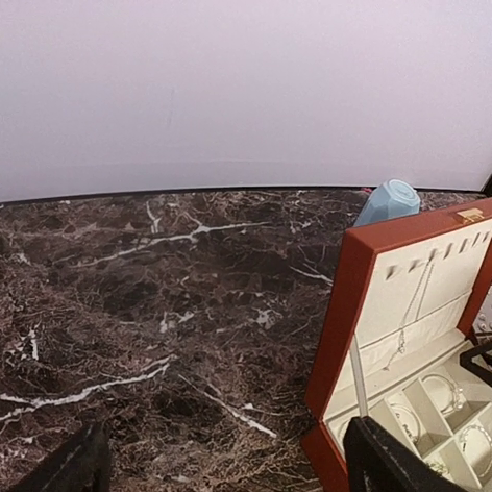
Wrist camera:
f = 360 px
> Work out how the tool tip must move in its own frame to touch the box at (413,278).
Right: 5.9 inches; down: 1.4 inches; forward: 6.4 inches.
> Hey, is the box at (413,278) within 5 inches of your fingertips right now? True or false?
False.
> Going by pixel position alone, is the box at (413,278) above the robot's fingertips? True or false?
True.
